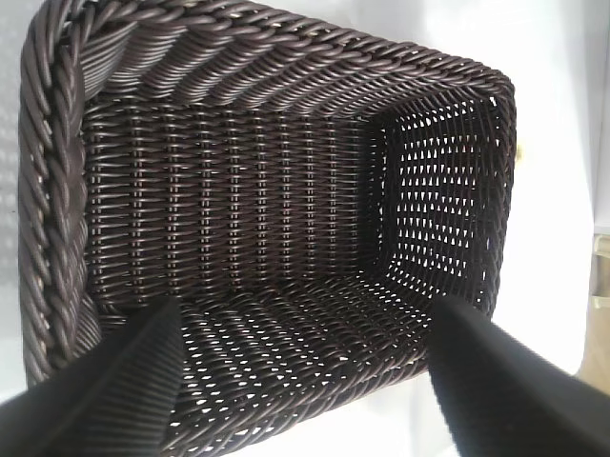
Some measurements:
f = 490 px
| the spot at pixel (404, 437) distance from viewpoint | 485 millimetres |
| the spot at pixel (496, 78) distance from viewpoint | 289 millimetres |
| the spot at pixel (16, 387) distance from viewpoint | 261 millimetres |
| the spot at pixel (569, 328) distance from viewpoint | 681 millimetres |
| the spot at pixel (299, 77) distance from viewpoint | 245 millimetres |
| the spot at pixel (279, 126) distance from viewpoint | 314 millimetres |
| range to the spot at pixel (516, 394) | 83 millimetres |
